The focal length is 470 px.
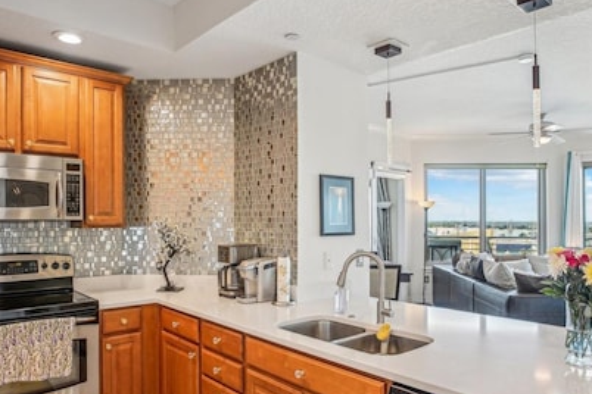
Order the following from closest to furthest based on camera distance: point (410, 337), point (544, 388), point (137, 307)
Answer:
point (544, 388), point (410, 337), point (137, 307)

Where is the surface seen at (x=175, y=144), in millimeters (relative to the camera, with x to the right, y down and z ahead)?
(-913, -389, 3601)

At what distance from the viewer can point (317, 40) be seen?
9.26ft

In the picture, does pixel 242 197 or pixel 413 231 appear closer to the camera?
pixel 242 197

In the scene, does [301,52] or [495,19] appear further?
[301,52]

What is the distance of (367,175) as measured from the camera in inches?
136

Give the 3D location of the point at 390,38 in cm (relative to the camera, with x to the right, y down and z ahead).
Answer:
(54, -90, 276)

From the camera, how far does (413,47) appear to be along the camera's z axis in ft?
9.50

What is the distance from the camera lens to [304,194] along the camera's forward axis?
3039 mm

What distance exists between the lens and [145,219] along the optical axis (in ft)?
11.7

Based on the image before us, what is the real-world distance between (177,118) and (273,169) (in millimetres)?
948

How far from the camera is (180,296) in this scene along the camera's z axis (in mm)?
3114

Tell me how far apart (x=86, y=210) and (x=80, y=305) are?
74 cm

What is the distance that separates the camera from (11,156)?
2.85 metres

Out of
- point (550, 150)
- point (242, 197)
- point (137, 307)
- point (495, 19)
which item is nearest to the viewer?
point (495, 19)

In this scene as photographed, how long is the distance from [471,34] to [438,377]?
76.7 inches

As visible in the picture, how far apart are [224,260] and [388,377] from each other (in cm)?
172

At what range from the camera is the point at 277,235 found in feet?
10.3

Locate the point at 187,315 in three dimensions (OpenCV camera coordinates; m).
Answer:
(-0.65, 0.71, 2.74)

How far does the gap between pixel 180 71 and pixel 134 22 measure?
0.57 metres

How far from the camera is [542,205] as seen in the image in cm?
764

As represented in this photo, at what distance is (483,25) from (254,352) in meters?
2.07

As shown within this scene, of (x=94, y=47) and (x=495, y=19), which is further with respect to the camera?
(x=94, y=47)
